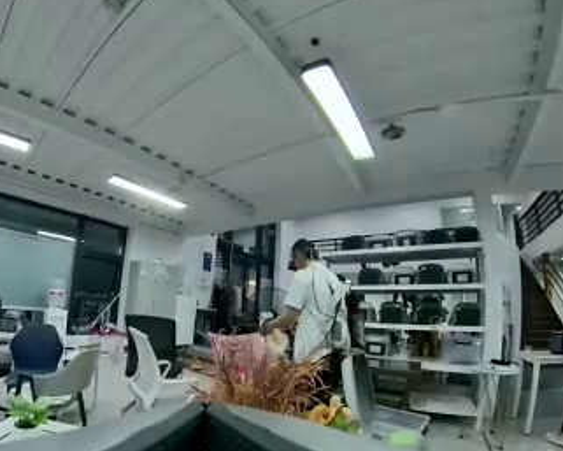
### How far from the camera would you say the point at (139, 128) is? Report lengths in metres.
I'd estimate 2.51 m.

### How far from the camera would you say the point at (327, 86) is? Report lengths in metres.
I'd estimate 1.74 m.

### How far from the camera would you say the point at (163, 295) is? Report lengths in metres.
I'd estimate 4.45 m.

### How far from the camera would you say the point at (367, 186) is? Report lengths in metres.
I'd estimate 3.85 m.

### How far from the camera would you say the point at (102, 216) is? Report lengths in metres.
I'd estimate 4.01 m.

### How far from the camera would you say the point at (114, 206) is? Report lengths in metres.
I'd estimate 4.15 m.

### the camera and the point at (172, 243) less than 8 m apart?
Yes

